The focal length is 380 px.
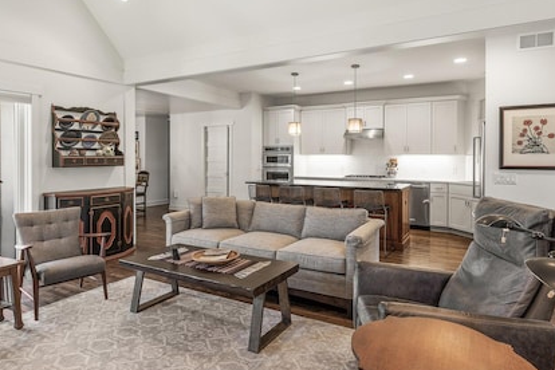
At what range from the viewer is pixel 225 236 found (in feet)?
14.0

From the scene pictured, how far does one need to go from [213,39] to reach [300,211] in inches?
95.6

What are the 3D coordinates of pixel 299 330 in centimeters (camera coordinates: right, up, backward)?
(17, -114, -312)

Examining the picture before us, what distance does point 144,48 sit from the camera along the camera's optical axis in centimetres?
526

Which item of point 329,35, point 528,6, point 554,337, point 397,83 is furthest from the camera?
point 397,83

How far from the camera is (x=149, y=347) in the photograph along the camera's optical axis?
2810mm

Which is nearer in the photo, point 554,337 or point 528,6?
point 554,337

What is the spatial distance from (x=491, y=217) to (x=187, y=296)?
2.86 metres

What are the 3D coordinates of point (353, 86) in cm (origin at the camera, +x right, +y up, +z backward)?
(157, 207, -788)

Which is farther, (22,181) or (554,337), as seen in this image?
(22,181)

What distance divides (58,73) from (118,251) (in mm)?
2485

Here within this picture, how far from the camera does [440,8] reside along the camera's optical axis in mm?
3439

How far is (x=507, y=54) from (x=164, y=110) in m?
7.43

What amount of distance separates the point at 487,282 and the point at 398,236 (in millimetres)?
3468

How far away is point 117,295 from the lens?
3790mm

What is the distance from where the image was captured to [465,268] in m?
2.53

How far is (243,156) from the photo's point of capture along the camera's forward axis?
8.61 meters

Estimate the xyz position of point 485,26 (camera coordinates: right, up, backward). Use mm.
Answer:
(1796, 1379, -3260)

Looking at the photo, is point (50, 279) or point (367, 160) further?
point (367, 160)

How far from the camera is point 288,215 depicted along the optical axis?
4398 millimetres

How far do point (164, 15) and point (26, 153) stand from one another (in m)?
2.40

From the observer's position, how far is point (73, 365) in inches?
102

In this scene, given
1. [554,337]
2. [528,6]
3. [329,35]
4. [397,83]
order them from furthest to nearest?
1. [397,83]
2. [329,35]
3. [528,6]
4. [554,337]
